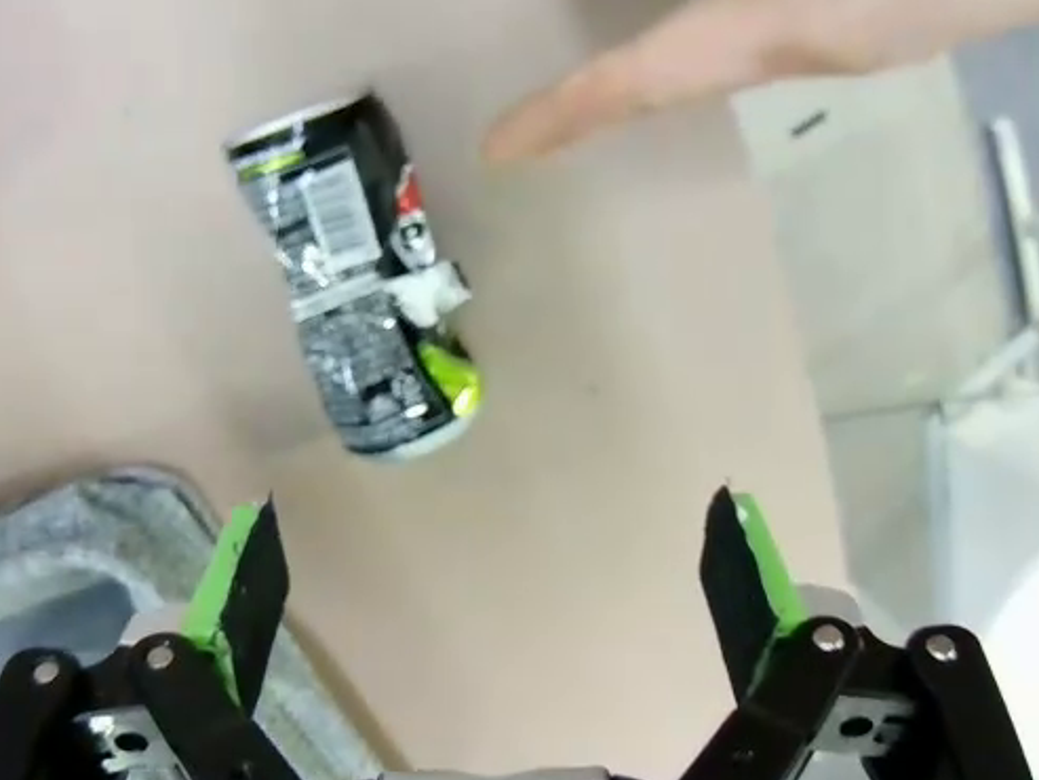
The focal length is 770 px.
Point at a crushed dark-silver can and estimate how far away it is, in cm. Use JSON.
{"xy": [355, 306], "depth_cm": 22.6}
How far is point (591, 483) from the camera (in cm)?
29.8
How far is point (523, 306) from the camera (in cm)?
27.8
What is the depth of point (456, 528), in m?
0.290
